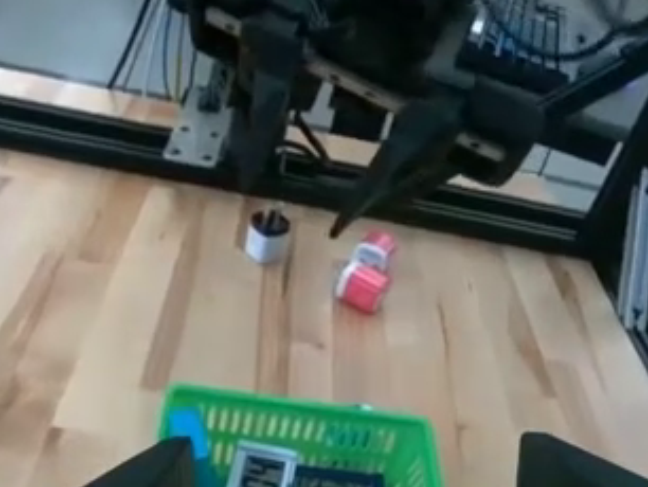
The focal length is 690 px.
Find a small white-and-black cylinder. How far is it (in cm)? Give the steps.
Location: (270, 238)
Edges: (266, 208), (266, 261)
Span in the image = 261 − 208 = 53 px
True span ≈ 4.5 cm
Depth = focal length × true span ÷ span in the image = 690 × 4.5 ÷ 53 = 58.6 cm
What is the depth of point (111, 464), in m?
0.40
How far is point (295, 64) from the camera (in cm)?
33.7
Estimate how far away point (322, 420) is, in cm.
39.3
